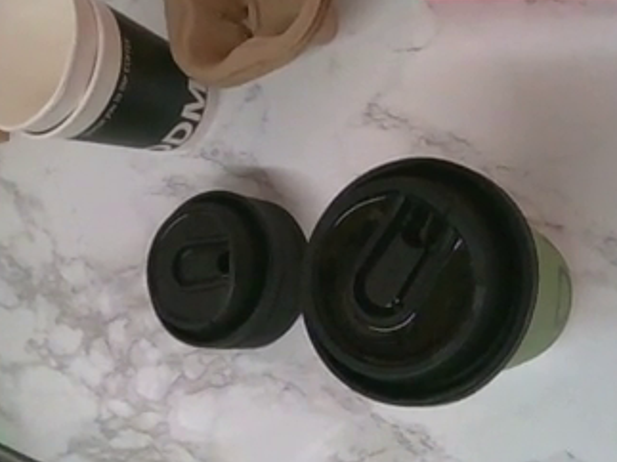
Is the gripper opening of 130 mm wide enough to fit around the black lid at pixel (423, 273)?
A. Yes
B. No
A
which direction does the black lid at pixel (423, 273) have to move sideways to be centered in the pic?
A. right
B. left
B
